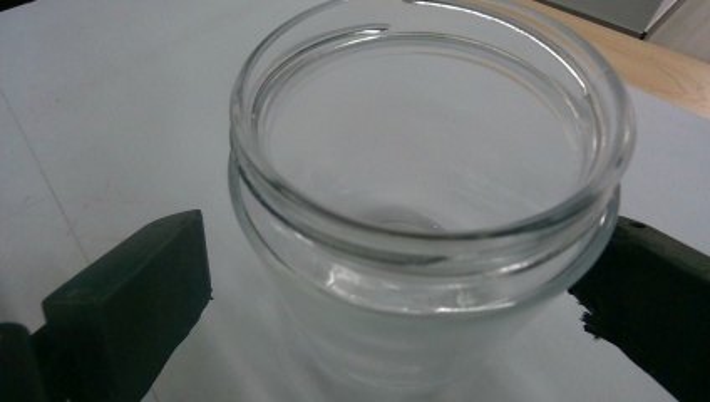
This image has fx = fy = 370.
the point at (57, 106) depth (m): 0.234
farther item, the point at (181, 66) vs the point at (17, 243): point at (181, 66)
more remote of the point at (216, 309) and the point at (632, 248): point at (216, 309)
the point at (404, 379) range from camera (m): 0.123
